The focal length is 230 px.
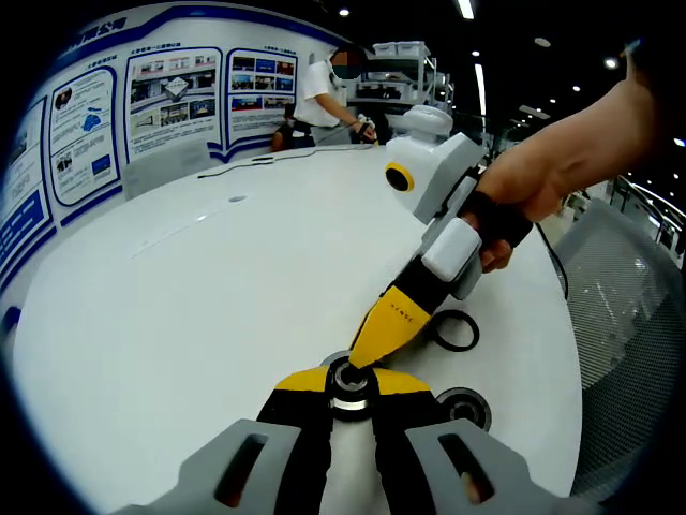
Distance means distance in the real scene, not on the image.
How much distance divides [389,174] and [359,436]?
184 mm

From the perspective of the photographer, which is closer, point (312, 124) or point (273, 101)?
point (312, 124)

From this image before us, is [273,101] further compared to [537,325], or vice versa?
[273,101]

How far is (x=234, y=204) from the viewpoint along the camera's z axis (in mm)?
402

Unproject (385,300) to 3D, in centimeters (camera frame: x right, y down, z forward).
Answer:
(2.1, 2.0, 12.1)

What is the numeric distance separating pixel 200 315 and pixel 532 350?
0.30m

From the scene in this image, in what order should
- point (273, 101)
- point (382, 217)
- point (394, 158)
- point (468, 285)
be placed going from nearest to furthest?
point (468, 285), point (394, 158), point (382, 217), point (273, 101)

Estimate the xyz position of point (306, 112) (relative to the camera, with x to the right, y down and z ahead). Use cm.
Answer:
(-26.9, -97.9, 122.2)

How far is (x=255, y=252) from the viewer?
0.26m

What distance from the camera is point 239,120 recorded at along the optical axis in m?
1.78

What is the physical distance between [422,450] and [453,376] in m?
0.11

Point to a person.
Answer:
(319, 90)

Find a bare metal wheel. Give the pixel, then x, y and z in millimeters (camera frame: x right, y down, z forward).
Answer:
(466, 406), at (69, 82, 99)

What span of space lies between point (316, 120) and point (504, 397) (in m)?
1.58

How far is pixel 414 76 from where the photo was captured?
2.48 m

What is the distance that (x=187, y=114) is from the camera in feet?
4.23

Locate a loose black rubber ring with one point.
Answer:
(456, 332)

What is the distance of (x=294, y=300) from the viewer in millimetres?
196

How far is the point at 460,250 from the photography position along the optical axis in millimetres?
110

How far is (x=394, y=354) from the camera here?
0.15 m
